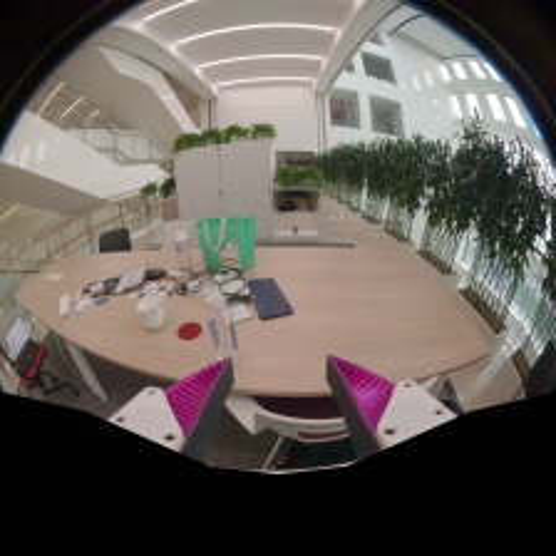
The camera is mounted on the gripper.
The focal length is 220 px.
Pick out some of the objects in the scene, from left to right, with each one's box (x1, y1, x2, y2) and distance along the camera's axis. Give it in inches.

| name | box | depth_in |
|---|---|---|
| black chair | [99, 228, 132, 253] | 68.1 |
| green potted plant | [139, 181, 156, 201] | 120.0 |
| green potted plant | [159, 176, 176, 199] | 125.7 |
| white cabinet | [174, 139, 273, 238] | 120.0 |
| clear plastic bottle | [174, 231, 194, 273] | 39.9 |
| green potted plant | [174, 134, 201, 151] | 107.7 |
| red round coaster | [176, 323, 201, 340] | 26.8 |
| black cable | [176, 268, 251, 305] | 38.4 |
| green potted plant | [201, 129, 223, 146] | 108.9 |
| green potted plant | [223, 124, 251, 141] | 109.9 |
| dark blue keyboard | [248, 278, 293, 320] | 33.0 |
| green potted plant | [251, 124, 276, 141] | 110.2 |
| green potted plant | [273, 166, 298, 189] | 122.8 |
| green potted plant | [295, 166, 323, 189] | 123.5 |

